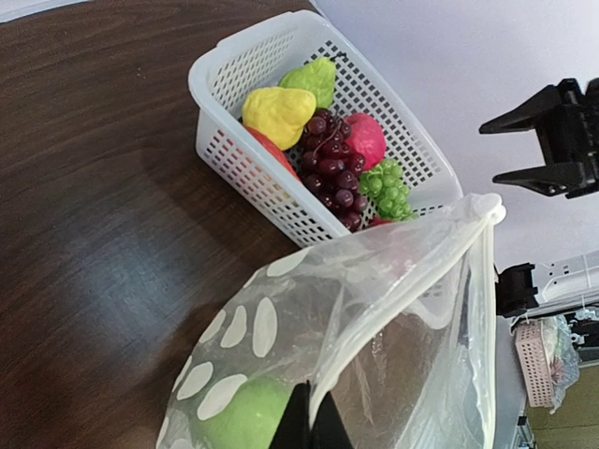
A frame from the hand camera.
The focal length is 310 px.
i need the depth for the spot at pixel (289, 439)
approximately 2.4 inches
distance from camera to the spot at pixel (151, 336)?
approximately 8.8 inches
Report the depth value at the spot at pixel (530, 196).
approximately 23.3 inches
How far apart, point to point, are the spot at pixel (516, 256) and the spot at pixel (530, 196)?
approximately 6.8 inches
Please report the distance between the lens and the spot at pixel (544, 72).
approximately 17.5 inches
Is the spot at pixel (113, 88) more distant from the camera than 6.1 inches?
yes
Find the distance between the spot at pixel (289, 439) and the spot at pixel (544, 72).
approximately 27.9 inches
